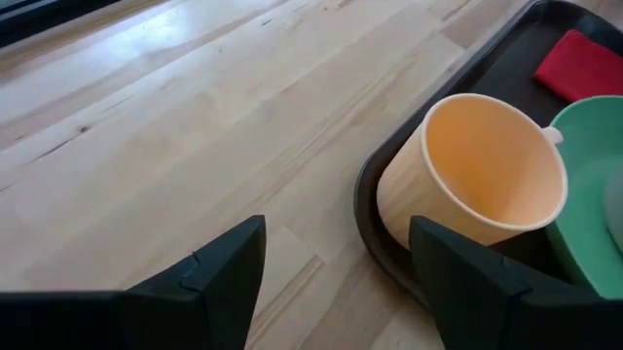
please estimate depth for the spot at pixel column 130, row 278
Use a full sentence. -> The spot at pixel column 130, row 278 lies at roughly 7.8 inches from the camera.
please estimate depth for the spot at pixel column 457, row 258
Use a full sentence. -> The spot at pixel column 457, row 258 lies at roughly 3.1 inches from the camera.
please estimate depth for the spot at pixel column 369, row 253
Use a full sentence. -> The spot at pixel column 369, row 253 lies at roughly 9.2 inches from the camera.
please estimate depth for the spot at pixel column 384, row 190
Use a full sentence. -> The spot at pixel column 384, row 190 lies at roughly 8.6 inches from the camera.
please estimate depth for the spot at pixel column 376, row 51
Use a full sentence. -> The spot at pixel column 376, row 51 lies at roughly 13.1 inches from the camera.
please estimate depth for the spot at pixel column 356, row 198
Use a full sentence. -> The spot at pixel column 356, row 198 lies at roughly 8.9 inches from the camera.
